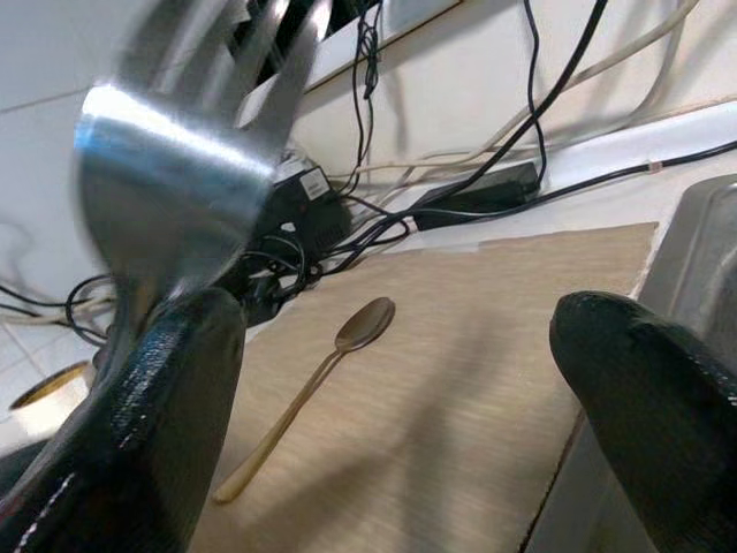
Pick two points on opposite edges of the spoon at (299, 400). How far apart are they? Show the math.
Actual size ≈ 19.0 cm
Endpoints: (213, 497), (389, 299)
Size in the image = √((389 - 213)² + (497 - 299)²) = 265 px
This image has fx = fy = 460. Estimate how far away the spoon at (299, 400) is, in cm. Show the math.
Depth = focal length · actual size / size in the image = 460 · 19.0 / 265 = 33.0 cm
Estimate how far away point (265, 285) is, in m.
0.511
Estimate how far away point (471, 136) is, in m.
0.507
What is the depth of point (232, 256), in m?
0.077
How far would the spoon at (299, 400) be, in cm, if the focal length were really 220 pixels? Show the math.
Depth = focal length · actual size / size in the image = 220 · 19.0 / 265 = 15.8 cm
